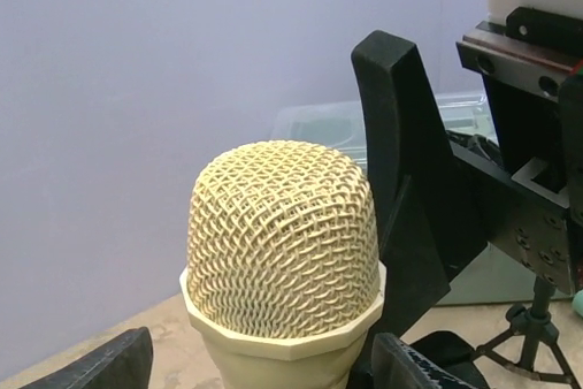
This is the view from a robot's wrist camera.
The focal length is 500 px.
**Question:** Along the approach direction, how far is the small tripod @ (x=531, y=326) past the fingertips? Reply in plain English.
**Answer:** 18.6 centimetres or so.

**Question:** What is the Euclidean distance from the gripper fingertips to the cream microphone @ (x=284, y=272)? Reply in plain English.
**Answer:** That's about 5.2 centimetres.

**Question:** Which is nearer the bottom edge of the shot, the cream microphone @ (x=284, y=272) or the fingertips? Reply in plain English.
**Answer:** The fingertips are nearer the bottom of the shot than the cream microphone @ (x=284, y=272).

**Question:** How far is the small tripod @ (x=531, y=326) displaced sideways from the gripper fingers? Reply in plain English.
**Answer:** Close to 24.1 centimetres right.

